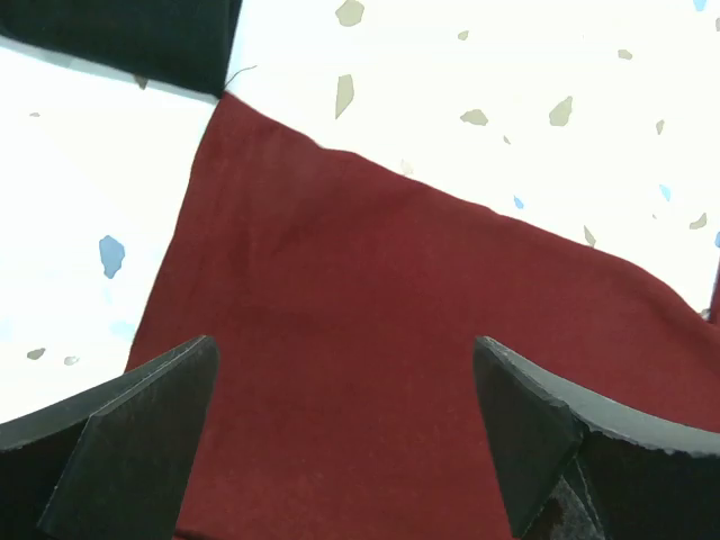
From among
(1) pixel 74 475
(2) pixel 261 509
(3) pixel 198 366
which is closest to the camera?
(1) pixel 74 475

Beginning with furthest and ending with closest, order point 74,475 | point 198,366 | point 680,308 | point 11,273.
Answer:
point 680,308 → point 11,273 → point 198,366 → point 74,475

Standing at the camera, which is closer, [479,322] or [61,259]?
[61,259]

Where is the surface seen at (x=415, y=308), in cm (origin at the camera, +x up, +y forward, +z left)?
(-2.0, 25.3, -2.8)

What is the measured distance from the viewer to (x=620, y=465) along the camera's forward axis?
0.210 feet

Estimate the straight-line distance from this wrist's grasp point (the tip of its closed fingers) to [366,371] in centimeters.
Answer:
10.6

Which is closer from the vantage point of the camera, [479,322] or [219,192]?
[219,192]

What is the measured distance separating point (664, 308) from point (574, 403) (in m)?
0.250

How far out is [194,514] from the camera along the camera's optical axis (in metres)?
0.232

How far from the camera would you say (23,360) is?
21.4cm

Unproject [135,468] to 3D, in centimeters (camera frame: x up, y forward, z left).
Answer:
(-4.2, 9.4, 5.0)

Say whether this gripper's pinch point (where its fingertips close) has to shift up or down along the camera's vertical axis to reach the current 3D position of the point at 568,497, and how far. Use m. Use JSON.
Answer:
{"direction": "down", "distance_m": 0.017}

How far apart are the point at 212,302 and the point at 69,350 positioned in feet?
0.240

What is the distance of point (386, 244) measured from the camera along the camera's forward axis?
24.7 centimetres

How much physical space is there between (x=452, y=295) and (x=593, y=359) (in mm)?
105

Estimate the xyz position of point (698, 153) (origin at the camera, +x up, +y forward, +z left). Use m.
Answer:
(0.080, 0.290, -0.222)

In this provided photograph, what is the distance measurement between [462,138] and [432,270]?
7.9cm

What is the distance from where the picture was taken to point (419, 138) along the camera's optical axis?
250 millimetres

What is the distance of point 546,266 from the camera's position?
268 mm

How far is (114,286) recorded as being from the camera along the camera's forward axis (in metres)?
0.221

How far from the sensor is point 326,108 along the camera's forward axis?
0.781 ft

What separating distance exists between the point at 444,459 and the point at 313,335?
0.361 feet

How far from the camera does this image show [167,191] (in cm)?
22.4

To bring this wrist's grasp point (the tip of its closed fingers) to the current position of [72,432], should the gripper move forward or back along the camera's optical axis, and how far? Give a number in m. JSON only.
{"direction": "back", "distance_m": 0.074}

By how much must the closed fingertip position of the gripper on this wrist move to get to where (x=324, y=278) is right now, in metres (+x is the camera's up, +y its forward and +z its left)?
(0.022, 0.093, 0.015)

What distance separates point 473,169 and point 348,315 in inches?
4.42

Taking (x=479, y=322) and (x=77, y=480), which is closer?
(x=77, y=480)
